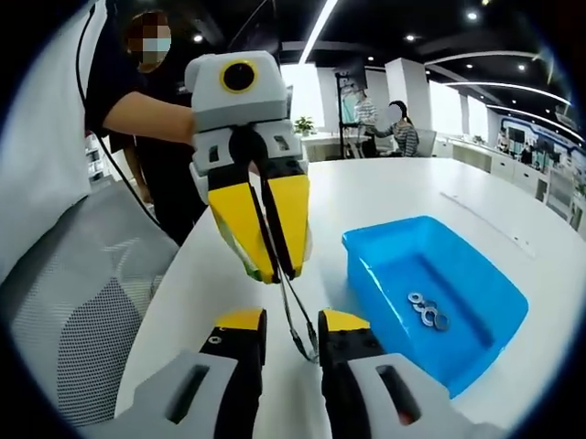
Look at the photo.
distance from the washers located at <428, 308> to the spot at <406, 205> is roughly 25.3 cm
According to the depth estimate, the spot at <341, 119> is 170.0 cm from the camera.
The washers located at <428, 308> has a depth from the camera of 13.4 cm.
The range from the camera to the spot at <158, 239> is 26.2 cm.
